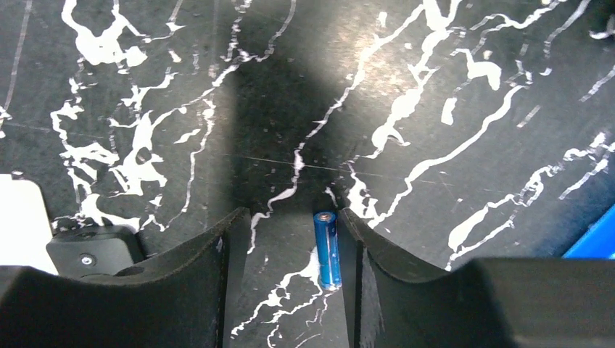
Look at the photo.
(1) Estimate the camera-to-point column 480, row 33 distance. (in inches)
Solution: 4.8 inches.
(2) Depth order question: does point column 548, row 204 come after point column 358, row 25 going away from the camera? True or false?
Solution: True.
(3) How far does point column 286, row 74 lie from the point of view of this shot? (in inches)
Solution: 5.0 inches.
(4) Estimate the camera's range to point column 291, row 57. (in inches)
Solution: 4.9 inches.
